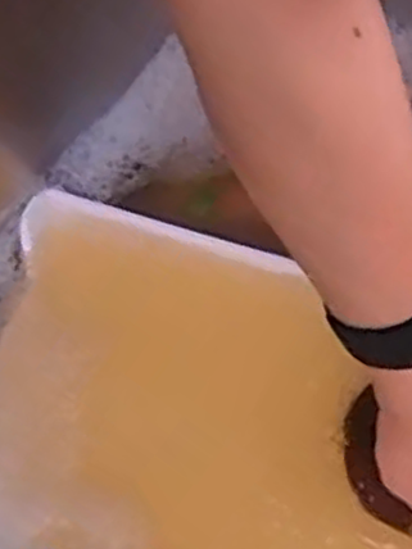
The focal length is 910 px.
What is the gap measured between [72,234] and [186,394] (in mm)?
138

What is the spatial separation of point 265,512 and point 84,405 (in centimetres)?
12.3

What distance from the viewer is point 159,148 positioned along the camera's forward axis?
0.63 meters

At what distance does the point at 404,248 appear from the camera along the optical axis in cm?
37.4

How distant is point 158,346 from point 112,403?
44 mm

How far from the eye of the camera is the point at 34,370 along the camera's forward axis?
1.846 ft

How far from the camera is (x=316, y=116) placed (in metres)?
0.33

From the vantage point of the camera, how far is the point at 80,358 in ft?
1.83

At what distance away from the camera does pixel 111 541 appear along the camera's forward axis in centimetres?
50.6

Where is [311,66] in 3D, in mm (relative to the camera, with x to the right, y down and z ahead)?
(37, -74, 320)

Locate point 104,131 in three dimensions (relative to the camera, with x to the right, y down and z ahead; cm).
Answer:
(-6.9, -9.8, 63.2)

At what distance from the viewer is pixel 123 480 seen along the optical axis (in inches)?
20.61

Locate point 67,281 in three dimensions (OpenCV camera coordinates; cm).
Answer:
(-8.8, 0.5, 58.9)

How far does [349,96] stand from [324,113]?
0.01 m

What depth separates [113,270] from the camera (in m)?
0.58

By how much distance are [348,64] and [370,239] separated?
0.245 ft

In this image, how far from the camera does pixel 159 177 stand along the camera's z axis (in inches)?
24.44
